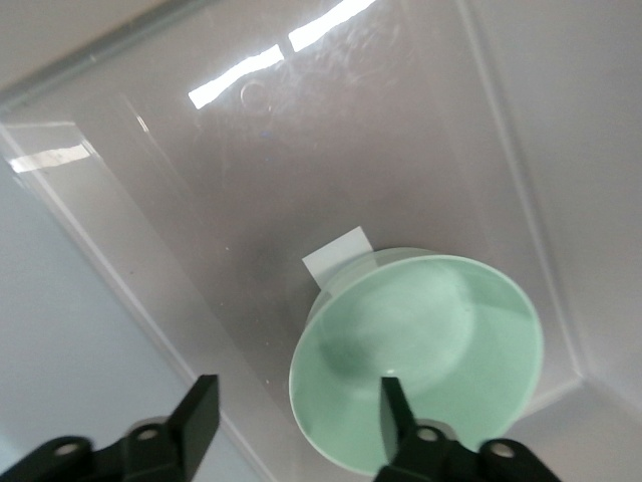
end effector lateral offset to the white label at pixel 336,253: 1.7 centimetres right
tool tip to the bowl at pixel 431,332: 9.3 centimetres
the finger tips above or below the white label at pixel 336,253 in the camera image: below
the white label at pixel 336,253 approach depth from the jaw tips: 4.1 centimetres
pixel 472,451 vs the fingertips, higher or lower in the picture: lower
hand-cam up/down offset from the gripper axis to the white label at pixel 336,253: 5.5 centimetres up
